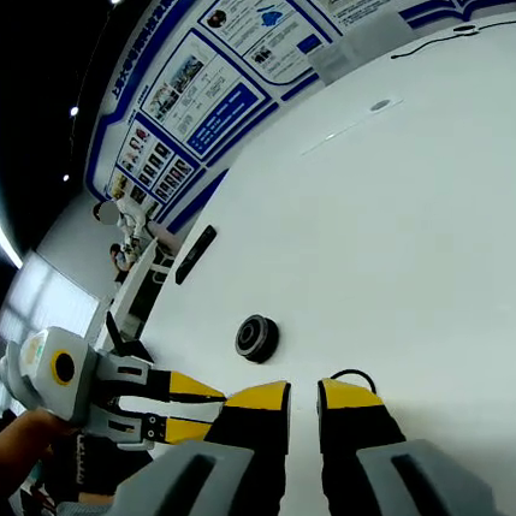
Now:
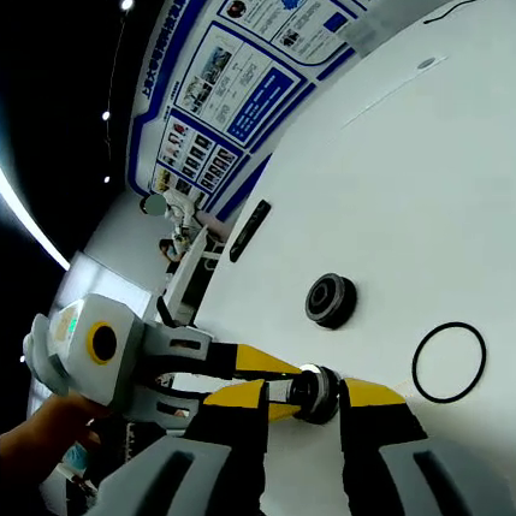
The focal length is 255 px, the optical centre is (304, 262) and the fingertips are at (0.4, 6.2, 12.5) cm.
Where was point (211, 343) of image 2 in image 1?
[149, 370]
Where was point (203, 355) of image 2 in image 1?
[144, 380]
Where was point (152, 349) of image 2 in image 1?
[103, 375]
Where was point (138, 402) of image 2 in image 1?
[93, 419]
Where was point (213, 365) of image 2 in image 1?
[152, 388]
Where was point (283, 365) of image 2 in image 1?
[208, 389]
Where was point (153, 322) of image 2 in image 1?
[103, 352]
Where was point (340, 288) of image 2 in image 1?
[264, 329]
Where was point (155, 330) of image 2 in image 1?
[105, 359]
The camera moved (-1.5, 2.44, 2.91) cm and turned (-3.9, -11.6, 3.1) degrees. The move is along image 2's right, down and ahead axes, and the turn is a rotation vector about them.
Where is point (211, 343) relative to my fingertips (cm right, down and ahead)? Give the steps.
In image 1: (149, 370)
Lens distortion: too large to triangulate
Estimated depth ~ 17.2 cm
Right of the camera ~ -6.9 cm
Down from the camera ~ 6.0 cm
Offset = (right, down, depth) - fingertips = (-6.9, 6.0, 17.2) - (0.4, 6.2, 12.5) = (-7.3, -0.2, 4.7) cm
Between the fingers? no
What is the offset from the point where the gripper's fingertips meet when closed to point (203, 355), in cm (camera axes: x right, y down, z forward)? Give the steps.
In image 1: (144, 380)
Lens distortion: too large to triangulate
Estimated depth ~ 16.5 cm
Right of the camera ~ -7.2 cm
Down from the camera ~ 6.7 cm
Offset = (right, down, depth) - fingertips = (-7.2, 6.7, 16.5) - (0.4, 6.2, 12.5) = (-7.6, 0.5, 4.0) cm
Between the fingers? no
